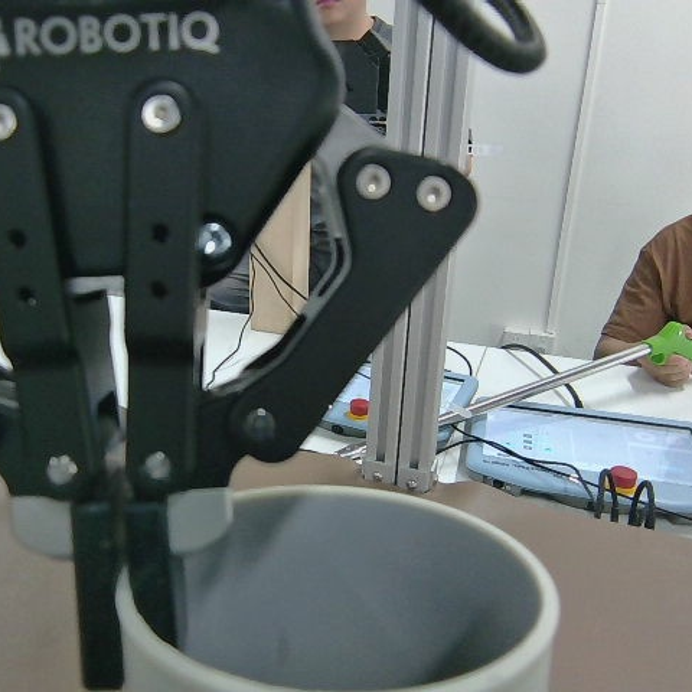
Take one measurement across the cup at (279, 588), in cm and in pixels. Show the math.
Physical size ≈ 8.2 cm
Edge pixels: (118, 588), (555, 588)
Size in pixels = 555 - 118 = 437 px
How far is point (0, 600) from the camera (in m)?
0.504
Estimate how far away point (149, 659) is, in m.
0.107
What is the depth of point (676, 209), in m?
2.151
